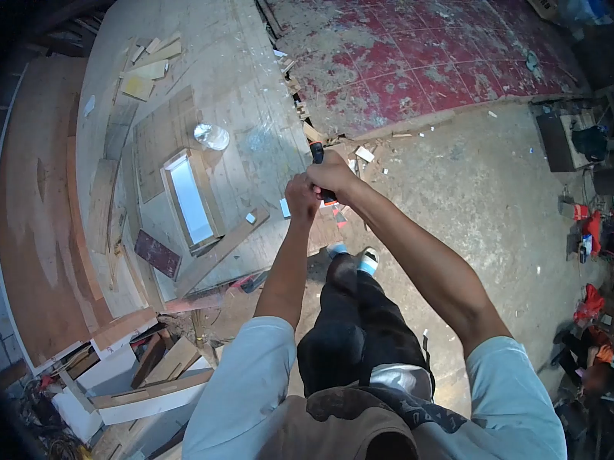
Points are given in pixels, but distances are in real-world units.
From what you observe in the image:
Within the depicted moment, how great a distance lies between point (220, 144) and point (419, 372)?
782 millimetres

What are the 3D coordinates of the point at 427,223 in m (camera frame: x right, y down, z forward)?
(0.700, -0.043, 1.256)

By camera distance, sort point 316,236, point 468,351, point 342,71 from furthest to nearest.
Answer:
point 342,71 → point 316,236 → point 468,351

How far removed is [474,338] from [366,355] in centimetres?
32.4

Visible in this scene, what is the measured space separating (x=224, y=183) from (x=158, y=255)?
1.086 ft

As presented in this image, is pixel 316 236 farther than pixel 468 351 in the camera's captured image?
Yes

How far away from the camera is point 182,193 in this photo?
0.646 meters

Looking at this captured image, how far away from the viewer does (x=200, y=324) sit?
1538 mm

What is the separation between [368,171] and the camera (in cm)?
125.4

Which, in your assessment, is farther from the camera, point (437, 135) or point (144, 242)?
point (437, 135)

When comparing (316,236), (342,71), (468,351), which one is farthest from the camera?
(342,71)

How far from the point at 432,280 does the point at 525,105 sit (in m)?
1.739

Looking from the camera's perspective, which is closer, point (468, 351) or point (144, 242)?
point (468, 351)

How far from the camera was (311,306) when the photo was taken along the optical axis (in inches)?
54.29

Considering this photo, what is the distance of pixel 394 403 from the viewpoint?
22.9 centimetres

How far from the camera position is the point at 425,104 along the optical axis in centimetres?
103.3

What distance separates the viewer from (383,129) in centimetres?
112.3

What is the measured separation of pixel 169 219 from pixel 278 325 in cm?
60.6

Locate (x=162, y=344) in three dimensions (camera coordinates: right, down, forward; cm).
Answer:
(-120.5, 90.5, 149.5)

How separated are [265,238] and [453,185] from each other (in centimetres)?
115.5

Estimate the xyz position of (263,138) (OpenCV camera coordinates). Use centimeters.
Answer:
(-12.6, -25.2, 61.6)

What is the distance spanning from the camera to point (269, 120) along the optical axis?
0.606 metres

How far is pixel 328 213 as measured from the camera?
613mm
